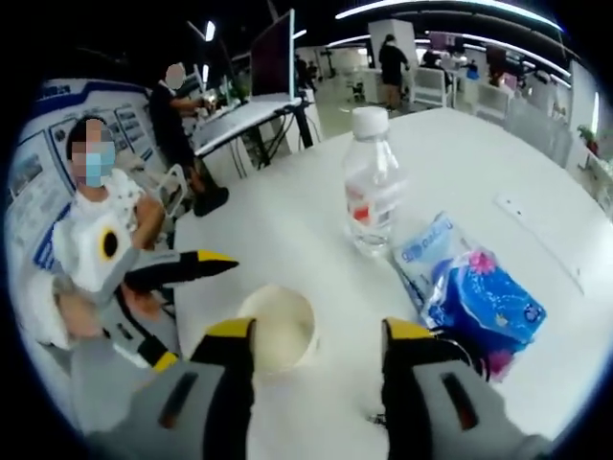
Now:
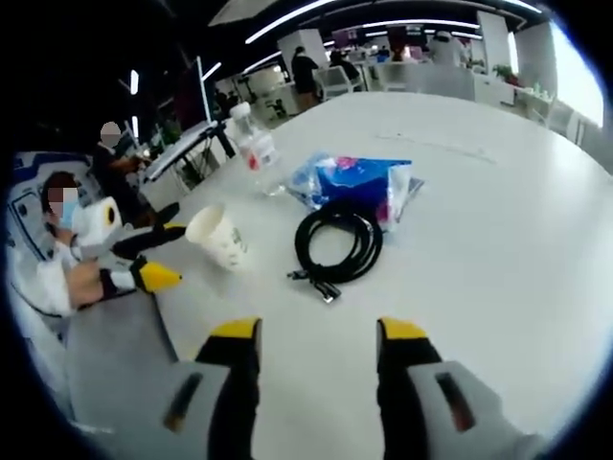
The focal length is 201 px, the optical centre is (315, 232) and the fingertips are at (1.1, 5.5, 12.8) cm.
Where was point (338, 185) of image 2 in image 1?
[469, 313]
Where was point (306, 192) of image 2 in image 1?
[422, 288]
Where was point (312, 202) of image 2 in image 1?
[426, 313]
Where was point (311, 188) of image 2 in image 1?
[435, 296]
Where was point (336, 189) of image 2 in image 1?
[464, 315]
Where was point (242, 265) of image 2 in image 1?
[309, 367]
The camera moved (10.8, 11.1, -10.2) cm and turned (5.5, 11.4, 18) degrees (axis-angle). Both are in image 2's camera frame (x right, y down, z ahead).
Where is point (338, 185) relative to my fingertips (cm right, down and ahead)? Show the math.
Match in image 1: (469, 313)
Lens distortion: too large to triangulate
Estimated depth ~ 26.4 cm
Right of the camera = (x - centre x) * depth / focal length = (338 - 315) * 26.4 / 201 = 3.0 cm
Down from the camera = (y - centre y) * depth / focal length = (185 - 232) * 26.4 / 201 = -6.2 cm
Offset = (right, down, depth) - fingertips = (3.0, -6.2, 26.4) - (1.1, 5.5, 12.8) = (1.9, -11.7, 13.6) cm
Between the fingers? no
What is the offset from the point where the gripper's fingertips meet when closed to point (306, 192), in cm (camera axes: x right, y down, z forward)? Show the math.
Match in image 1: (422, 288)
Lens distortion: too large to triangulate
Estimated depth ~ 32.6 cm
Right of the camera = (x - centre x) * depth / focal length = (306 - 315) * 32.6 / 201 = -1.5 cm
Down from the camera = (y - centre y) * depth / focal length = (192 - 232) * 32.6 / 201 = -6.5 cm
Offset = (right, down, depth) - fingertips = (-1.5, -6.5, 32.6) - (1.1, 5.5, 12.8) = (-2.6, -12.0, 19.8) cm
Between the fingers? no
